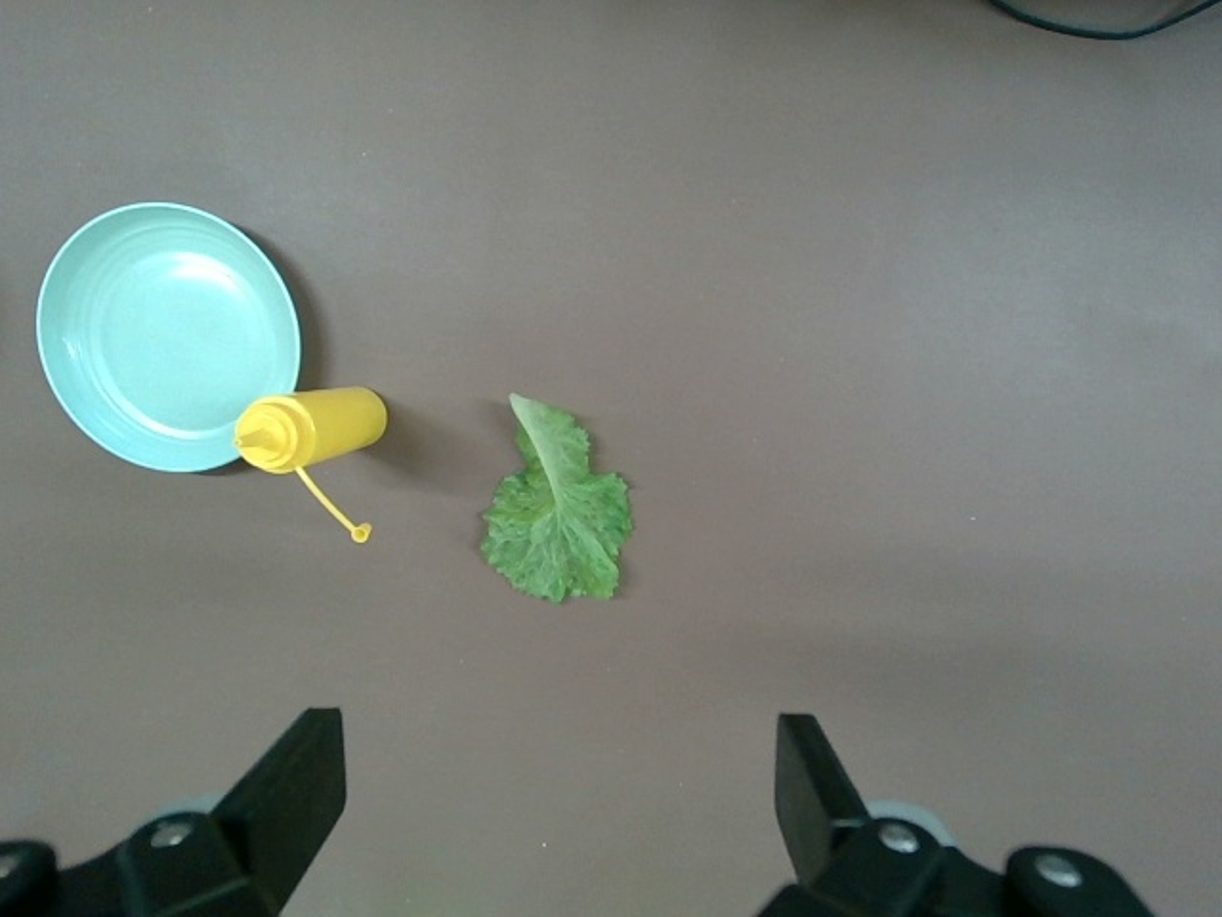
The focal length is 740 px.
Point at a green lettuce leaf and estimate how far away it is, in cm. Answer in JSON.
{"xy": [558, 516], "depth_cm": 56.5}
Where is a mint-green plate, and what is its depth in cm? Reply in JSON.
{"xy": [167, 319], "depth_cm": 56.4}
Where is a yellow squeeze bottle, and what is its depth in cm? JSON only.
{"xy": [287, 434], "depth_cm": 43.1}
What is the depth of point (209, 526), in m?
0.59
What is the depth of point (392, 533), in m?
0.59
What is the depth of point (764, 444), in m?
0.57
